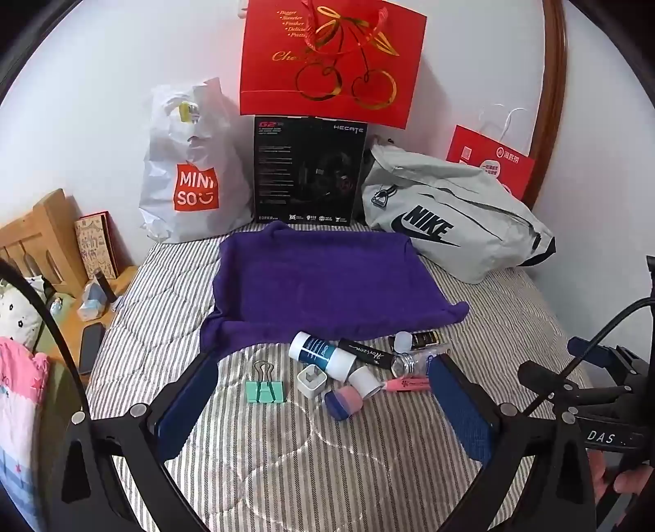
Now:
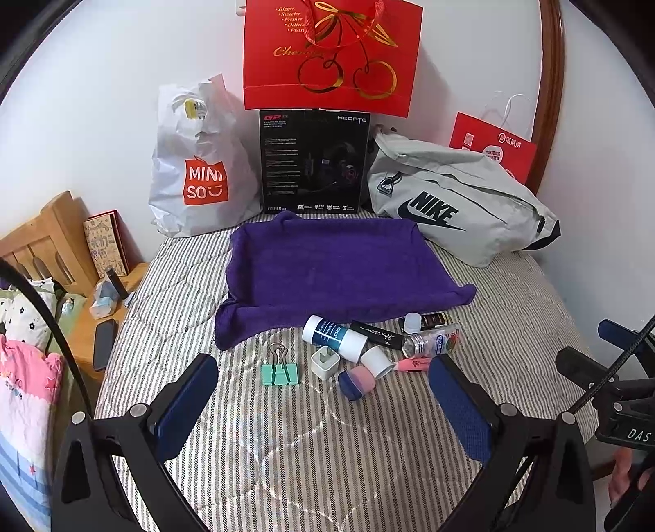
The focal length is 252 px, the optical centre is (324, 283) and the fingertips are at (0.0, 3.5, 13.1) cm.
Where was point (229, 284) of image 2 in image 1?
[215, 296]
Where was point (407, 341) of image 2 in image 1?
[396, 360]
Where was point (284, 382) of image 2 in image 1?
[269, 400]
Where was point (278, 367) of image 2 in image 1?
[263, 384]
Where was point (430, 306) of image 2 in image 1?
[421, 324]
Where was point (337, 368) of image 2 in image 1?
[324, 387]
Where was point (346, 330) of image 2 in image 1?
[334, 348]
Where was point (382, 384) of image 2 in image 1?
[370, 404]
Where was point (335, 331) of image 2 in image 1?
[323, 349]
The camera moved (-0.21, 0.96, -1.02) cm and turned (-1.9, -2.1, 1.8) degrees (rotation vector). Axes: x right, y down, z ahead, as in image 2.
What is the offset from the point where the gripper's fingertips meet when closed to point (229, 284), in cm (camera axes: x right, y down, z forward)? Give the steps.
Match in image 1: (215, 296)
Lens distortion: small
With the camera's turn undone = (215, 296) rotated by (1.9, 2.1, -1.8) degrees = (226, 291)
Parallax in y = 291 - 284 = 7 px, too small to triangulate
Estimated depth ≈ 33.2 cm
Right of the camera ≈ -13.2 cm
Down from the camera ≈ 0.1 cm
From the fingertips = (right, down, depth) - fingertips = (-13.2, 0.1, 33.2) - (0.0, 3.5, 13.1) = (-13.2, -3.4, 20.1) cm
Between the fingers? no
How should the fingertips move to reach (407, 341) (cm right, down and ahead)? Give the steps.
Match in image 1: (396, 360)
Lens distortion: small
With the camera's turn undone = (396, 360) rotated by (1.9, 2.1, -1.8) degrees = (408, 349)
Parallax in y = 349 - 341 = 8 px, too small to triangulate
Estimated depth ≈ 29.7 cm
Right of the camera ≈ 10.4 cm
Down from the camera ≈ 7.2 cm
From the fingertips = (right, down, depth) - fingertips = (10.4, 7.2, 29.7) - (0.0, 3.5, 13.1) = (10.4, 3.7, 16.6) cm
Between the fingers? no
